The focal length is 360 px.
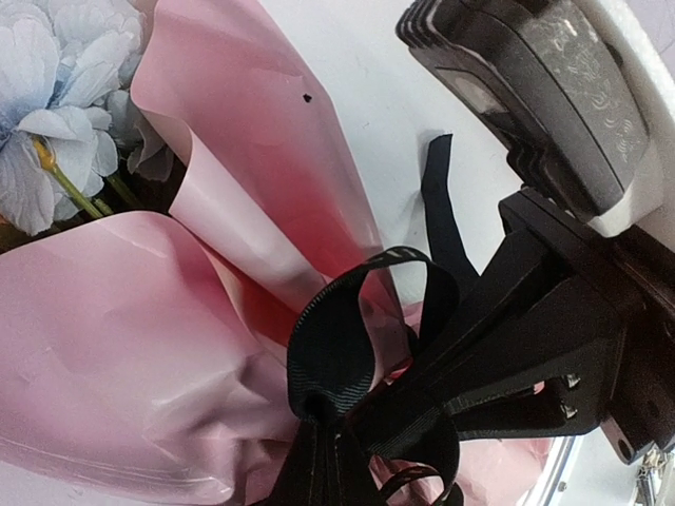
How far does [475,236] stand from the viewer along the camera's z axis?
0.849ft

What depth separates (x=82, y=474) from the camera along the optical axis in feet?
0.214

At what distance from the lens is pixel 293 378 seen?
8.6 cm

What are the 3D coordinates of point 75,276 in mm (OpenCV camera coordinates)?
(-65, 8, 77)

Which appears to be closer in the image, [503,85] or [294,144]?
[503,85]

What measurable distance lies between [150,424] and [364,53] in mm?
261

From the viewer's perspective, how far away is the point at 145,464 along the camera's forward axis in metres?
0.074

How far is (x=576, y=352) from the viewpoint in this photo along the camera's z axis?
0.070 metres

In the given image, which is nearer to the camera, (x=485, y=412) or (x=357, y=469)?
(x=357, y=469)

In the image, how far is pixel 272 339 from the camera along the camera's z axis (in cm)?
9.9

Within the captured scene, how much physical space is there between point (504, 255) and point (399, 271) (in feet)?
0.363

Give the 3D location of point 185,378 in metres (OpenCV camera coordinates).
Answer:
(-0.036, 0.033, 0.081)

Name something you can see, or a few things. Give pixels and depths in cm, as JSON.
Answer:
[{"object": "ribbon", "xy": [335, 348], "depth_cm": 9.4}, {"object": "pink paper", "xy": [127, 358], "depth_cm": 7.6}, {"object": "flowers", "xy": [47, 116], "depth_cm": 6.9}]

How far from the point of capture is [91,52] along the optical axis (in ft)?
0.258

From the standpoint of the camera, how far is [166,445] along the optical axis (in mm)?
77

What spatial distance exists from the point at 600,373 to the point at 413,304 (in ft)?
0.463

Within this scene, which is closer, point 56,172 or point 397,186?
point 56,172

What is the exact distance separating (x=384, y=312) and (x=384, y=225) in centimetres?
10.8
